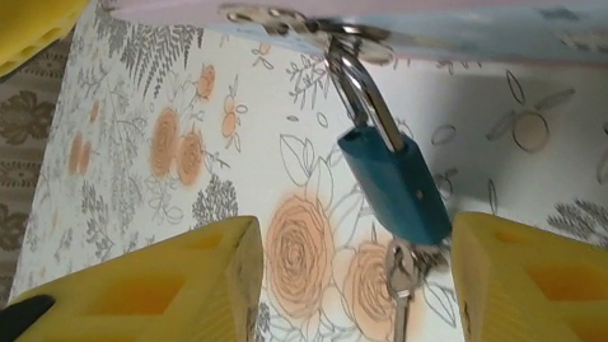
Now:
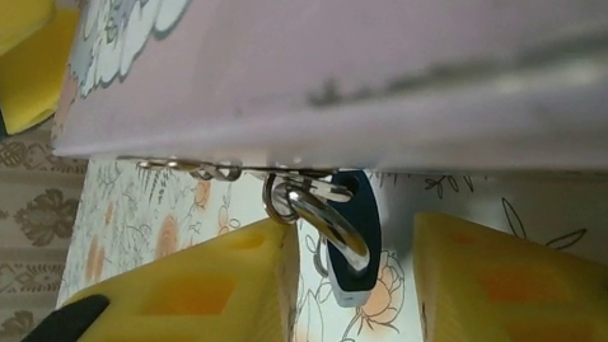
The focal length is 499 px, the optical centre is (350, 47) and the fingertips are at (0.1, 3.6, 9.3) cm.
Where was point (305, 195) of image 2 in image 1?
[354, 60]
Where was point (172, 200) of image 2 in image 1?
[170, 94]
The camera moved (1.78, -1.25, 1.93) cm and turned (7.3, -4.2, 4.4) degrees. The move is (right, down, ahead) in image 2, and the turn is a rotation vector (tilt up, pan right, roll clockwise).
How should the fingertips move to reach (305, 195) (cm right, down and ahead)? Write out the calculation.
Same point in image 1: (354, 60)
Lens distortion: small
With the camera's turn undone = (354, 60) rotated by (-7.3, 4.2, -4.4) degrees = (394, 123)
Disparity in x = 394 - 305 = 89 px
Pixels from centre = 394 - 350 = 44 px
Depth = (focal length * move right - pixels from centre * move ahead) / disparity = (499 * 1.78 - 44 * 1.93) / 89 = (888.22 - 84.92) / 89 = 803.3 / 89 = 9.0 cm
Right of the camera = (x - centre x) * depth / focal length = (305 - 350) * 9.0 / 499 = -0.8 cm
Down from the camera = (y - centre y) * depth / focal length = (195 - 47) * 9.0 / 499 = 2.7 cm
Offset = (right, down, depth) - fingertips = (-0.8, 2.7, 9.0) - (0.1, 3.6, 9.3) = (-0.9, -0.9, -0.3) cm
Between the fingers? yes
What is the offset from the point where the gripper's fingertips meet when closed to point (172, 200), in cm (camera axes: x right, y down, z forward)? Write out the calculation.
Same point in image 1: (170, 94)
Lens distortion: small
With the camera's turn undone = (170, 94) rotated by (-7.3, 4.2, -4.4) degrees = (213, 170)
Disparity in x = 213 - 172 = 41 px
Pixels from centre = 213 - 350 = -137 px
Depth = (focal length * move right - pixels from centre * move ahead) / disparity = (499 * 1.78 - (-137) * 1.93) / 41 = (888.22 - (-264.41)) / 41 = 1152.63 / 41 = 28.1 cm
Right of the camera = (x - centre x) * depth / focal length = (172 - 350) * 28.1 / 499 = -10.0 cm
Down from the camera = (y - centre y) * depth / focal length = (200 - 47) * 28.1 / 499 = 8.6 cm
Offset = (right, down, depth) - fingertips = (-10.0, 8.6, 28.1) - (0.1, 3.6, 9.3) = (-10.1, 5.0, 18.8) cm
Between the fingers? no
